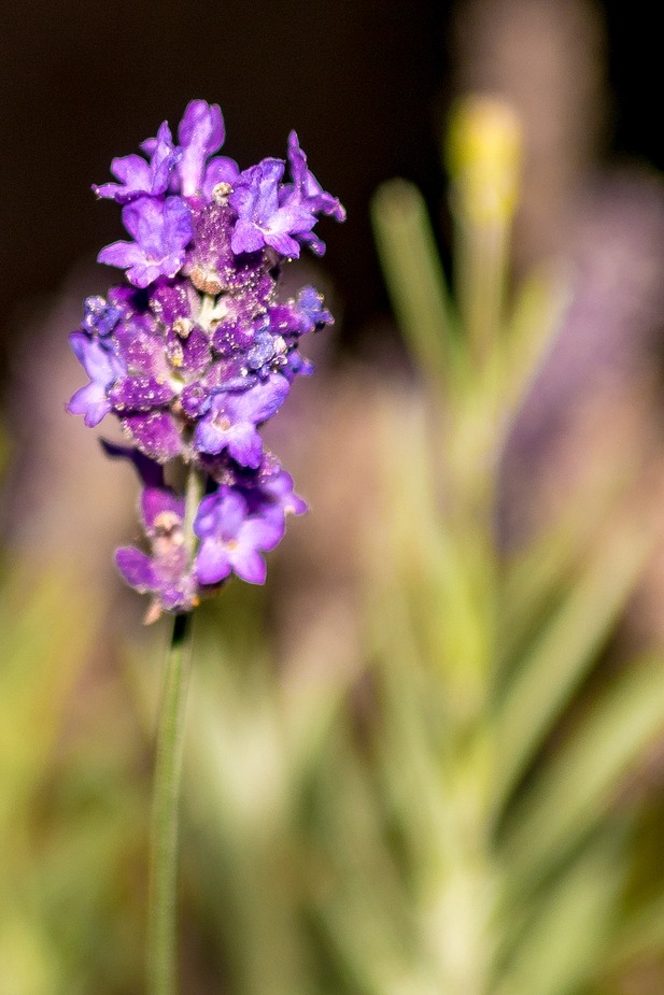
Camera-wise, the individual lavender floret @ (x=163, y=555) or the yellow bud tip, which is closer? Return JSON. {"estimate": "individual lavender floret"}
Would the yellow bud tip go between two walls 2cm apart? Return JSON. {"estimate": true}
